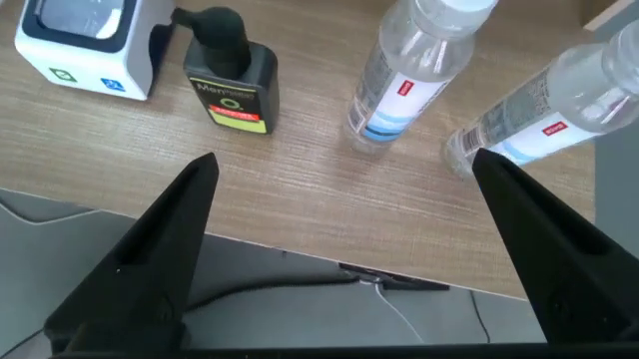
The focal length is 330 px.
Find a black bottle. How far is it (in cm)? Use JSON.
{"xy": [230, 63], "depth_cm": 21.8}
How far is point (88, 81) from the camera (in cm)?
30.0
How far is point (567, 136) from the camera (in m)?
0.206
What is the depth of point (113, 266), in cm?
7.2
